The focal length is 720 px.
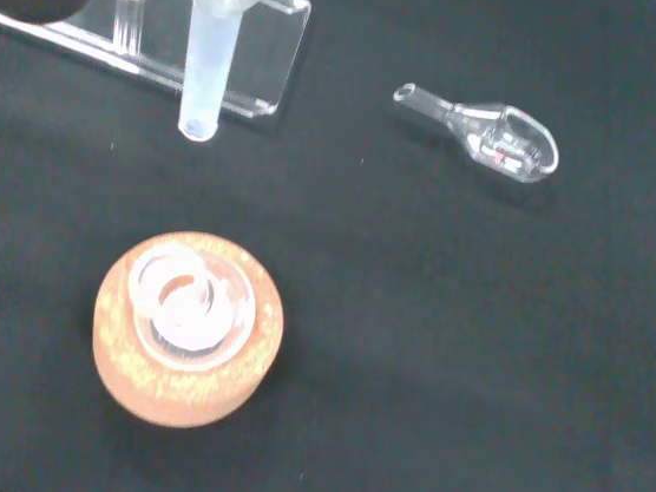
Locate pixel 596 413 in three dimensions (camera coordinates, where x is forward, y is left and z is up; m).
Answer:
(0.381, -0.141, -0.088)

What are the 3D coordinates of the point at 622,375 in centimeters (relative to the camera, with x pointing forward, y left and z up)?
(39.8, -16.1, -7.1)

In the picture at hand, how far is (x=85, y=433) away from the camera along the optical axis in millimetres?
300

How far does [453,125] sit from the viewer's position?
44.0 centimetres

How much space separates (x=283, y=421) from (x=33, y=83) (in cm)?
21.4

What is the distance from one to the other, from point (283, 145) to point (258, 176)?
0.089ft

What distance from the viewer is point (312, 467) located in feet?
1.05

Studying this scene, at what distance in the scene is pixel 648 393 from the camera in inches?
15.65

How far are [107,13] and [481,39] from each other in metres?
0.25

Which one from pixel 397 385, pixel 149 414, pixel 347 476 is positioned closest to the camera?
pixel 149 414

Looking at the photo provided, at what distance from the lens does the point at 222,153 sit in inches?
15.24

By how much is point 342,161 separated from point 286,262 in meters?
0.08

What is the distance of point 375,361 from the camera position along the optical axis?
0.36 metres

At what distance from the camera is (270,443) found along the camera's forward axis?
0.32m

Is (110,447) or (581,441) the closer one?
(110,447)

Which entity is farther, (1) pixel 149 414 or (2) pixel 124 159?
(2) pixel 124 159

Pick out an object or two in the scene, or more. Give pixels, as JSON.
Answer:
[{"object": "cork ring", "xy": [187, 328]}, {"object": "funnel spout", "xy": [209, 71]}]

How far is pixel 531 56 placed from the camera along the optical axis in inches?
20.00
